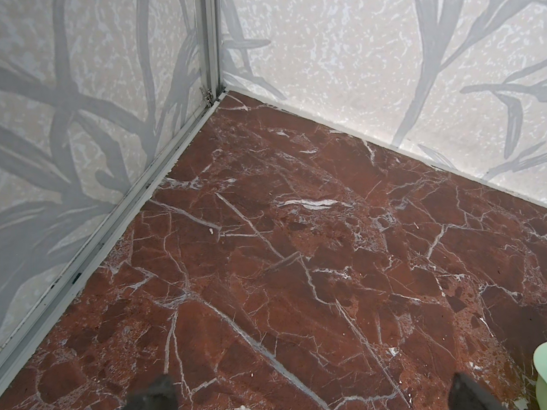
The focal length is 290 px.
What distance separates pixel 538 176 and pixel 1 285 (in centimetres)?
84.5

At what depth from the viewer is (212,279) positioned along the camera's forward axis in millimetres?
374

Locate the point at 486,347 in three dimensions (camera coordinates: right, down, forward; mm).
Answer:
(290, 181, 350)

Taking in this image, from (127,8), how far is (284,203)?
0.976ft

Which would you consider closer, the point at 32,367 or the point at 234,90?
the point at 32,367

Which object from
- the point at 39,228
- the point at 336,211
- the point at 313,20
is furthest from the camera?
the point at 313,20

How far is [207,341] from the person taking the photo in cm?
33.2

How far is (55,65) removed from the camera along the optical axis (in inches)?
13.11

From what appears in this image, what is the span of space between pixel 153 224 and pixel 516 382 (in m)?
0.514

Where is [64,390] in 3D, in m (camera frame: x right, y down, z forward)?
(-0.197, 0.167, 0.298)

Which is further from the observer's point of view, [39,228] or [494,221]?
[494,221]

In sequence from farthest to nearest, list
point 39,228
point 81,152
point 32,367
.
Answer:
point 81,152
point 39,228
point 32,367

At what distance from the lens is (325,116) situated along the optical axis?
1.977 feet

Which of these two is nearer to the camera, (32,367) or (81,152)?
(32,367)

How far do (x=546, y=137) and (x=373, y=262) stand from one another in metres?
0.403

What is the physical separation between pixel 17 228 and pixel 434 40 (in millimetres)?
595

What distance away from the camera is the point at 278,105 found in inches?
24.37

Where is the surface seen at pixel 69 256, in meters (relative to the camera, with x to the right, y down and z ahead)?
(-0.262, 0.064, 0.417)

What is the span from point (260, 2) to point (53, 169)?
382 millimetres

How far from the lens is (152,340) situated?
329 mm

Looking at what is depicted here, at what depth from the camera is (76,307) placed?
342 mm

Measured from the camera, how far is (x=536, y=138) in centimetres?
48.2

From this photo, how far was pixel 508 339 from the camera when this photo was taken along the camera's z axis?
1.174ft
